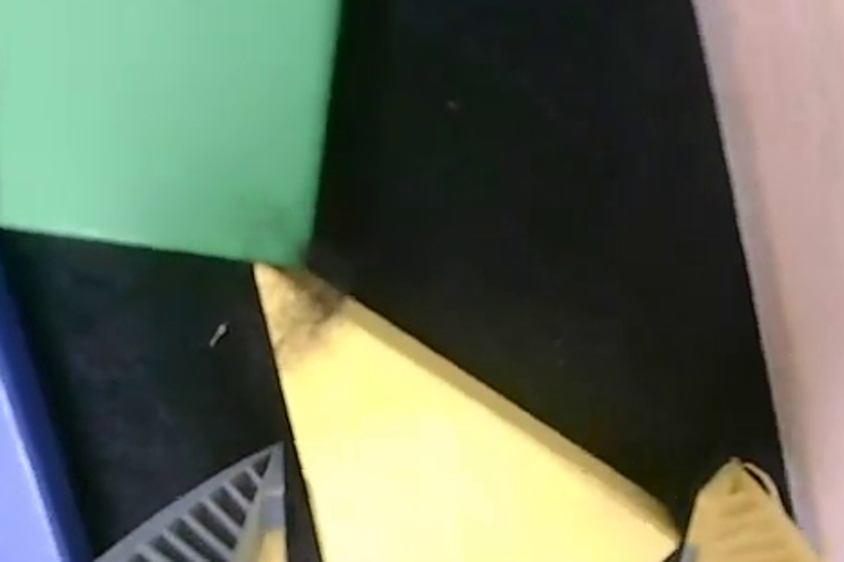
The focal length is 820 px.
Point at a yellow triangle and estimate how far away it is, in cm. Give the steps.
Pixel: (478, 539)
Edge pixels: (318, 531), (603, 465)
Span in pixels = √((603 − 318)² + (531 − 465)²) = 293 px
Physical span ≈ 4.0 cm
Depth = focal length × physical span / span in pixels = 820 × 4.0 / 293 = 11.2 cm
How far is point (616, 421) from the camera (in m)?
0.111
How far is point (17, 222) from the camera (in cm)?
8.9
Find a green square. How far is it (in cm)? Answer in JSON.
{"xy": [160, 49], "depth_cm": 8.2}
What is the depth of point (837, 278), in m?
0.100
